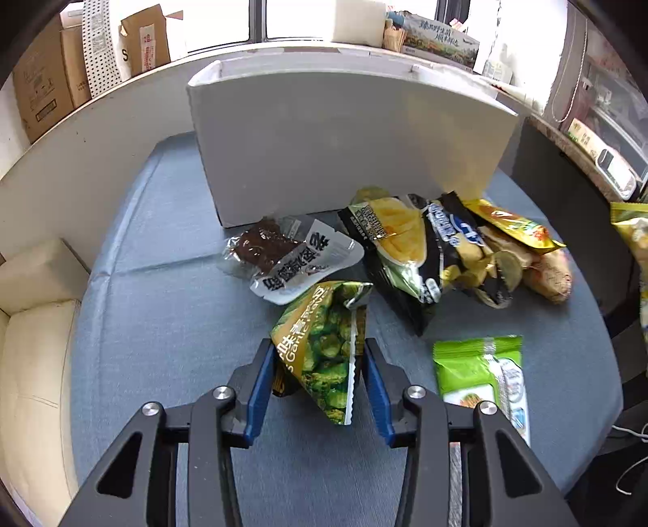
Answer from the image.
What's the depth to the green pea bag at (326, 349)?
10.0 cm

Which one is closer up, the point at (182, 167) or the point at (411, 343)?
the point at (411, 343)

Distance, the green pea bag at (326, 349) to the blue desk at (162, 324)?
11.9 cm

